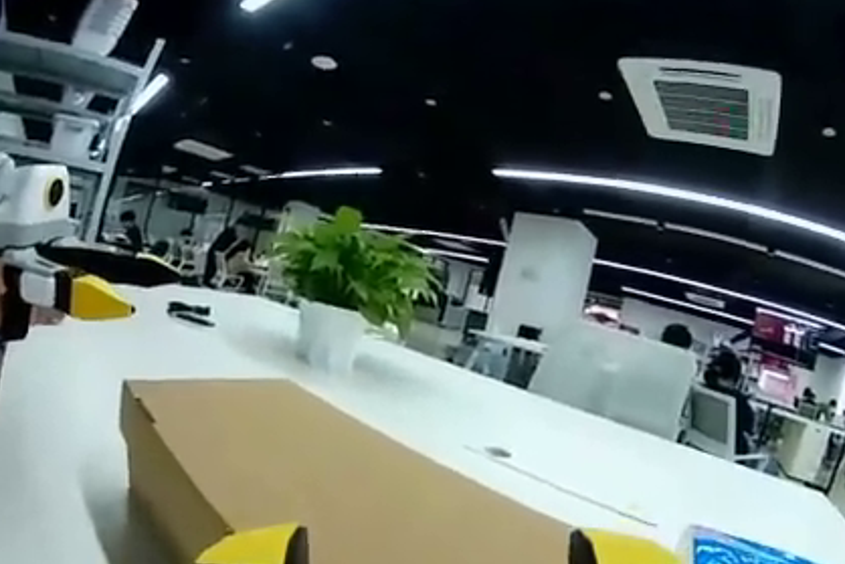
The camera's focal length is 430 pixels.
What's the actual width across the green plant? Reply in plain English. It measures about 6.8 inches.
What depth does the camera see the green plant at? Reply in plain English. Close to 31.9 inches.
How long is the green plant from one end to the other? Reply in plain English. Looks like 12.3 inches.
